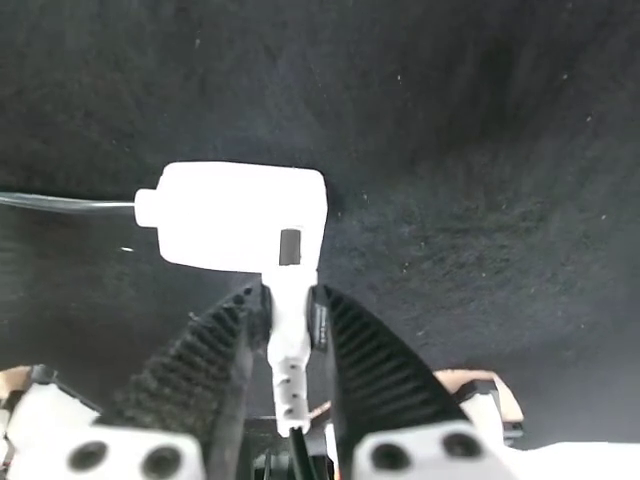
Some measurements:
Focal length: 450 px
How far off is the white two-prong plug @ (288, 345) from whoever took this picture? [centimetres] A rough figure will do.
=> Around 13 centimetres.
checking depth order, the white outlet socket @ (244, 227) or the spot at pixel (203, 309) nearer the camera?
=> The white outlet socket @ (244, 227), I think.
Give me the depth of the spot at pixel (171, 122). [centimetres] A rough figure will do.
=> Roughly 13 centimetres from the viewpoint.
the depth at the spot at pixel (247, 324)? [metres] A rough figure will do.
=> Approximately 0.11 metres.
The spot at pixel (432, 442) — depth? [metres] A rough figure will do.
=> It's about 0.08 metres away.
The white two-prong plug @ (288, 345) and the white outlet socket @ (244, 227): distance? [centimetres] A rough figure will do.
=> 4 centimetres or so.
